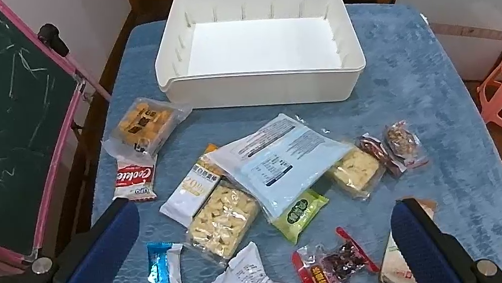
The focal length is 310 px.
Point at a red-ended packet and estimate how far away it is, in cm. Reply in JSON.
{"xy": [334, 268], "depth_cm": 33.6}
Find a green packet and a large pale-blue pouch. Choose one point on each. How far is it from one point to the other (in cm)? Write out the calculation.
Green packet: pixel (300, 213), depth ≈ 37.9 cm
Large pale-blue pouch: pixel (279, 161), depth ≈ 37.8 cm
Gap across the image ≈ 7.5 cm
Depth gap = 37.9 - 37.8 = 0.1 cm
Straight-line distance = sqrt(gap across the image^2 + depth gap^2) = sqrt(7.5^2 + 0.1^2) = 7.5 cm
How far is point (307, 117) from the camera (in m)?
0.482
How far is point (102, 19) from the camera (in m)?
1.364
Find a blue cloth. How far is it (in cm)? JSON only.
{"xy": [428, 86], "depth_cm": 50.8}
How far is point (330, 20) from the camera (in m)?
0.599
